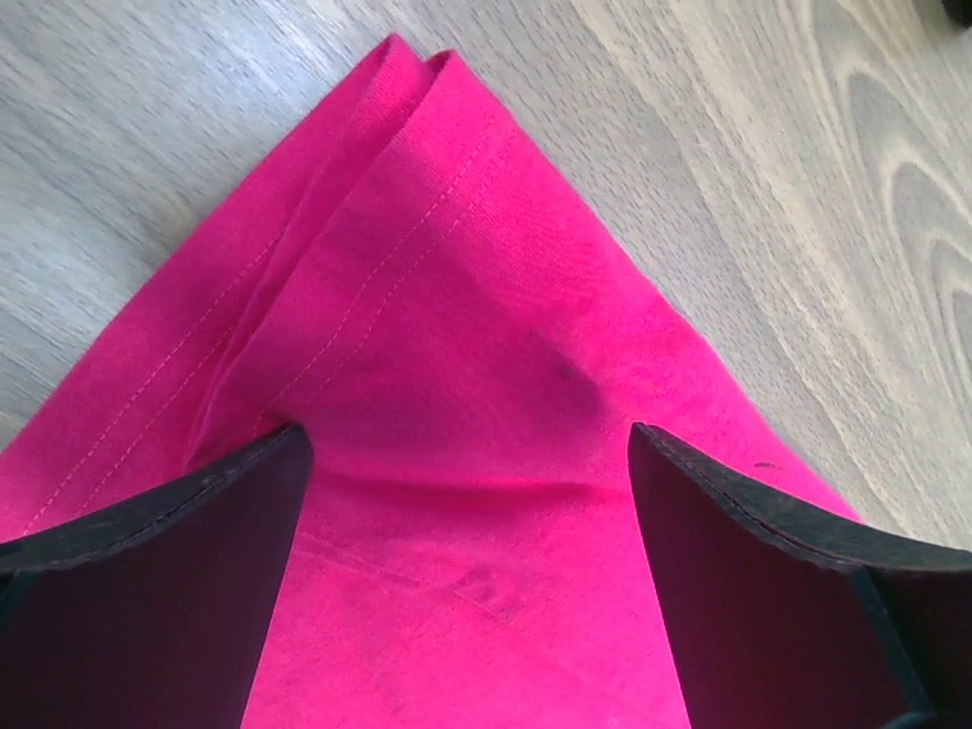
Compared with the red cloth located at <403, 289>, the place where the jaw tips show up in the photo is lower.
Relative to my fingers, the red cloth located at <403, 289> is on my left.
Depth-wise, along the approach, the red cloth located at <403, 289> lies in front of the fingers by 3 centimeters.
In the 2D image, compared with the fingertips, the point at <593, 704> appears lower.
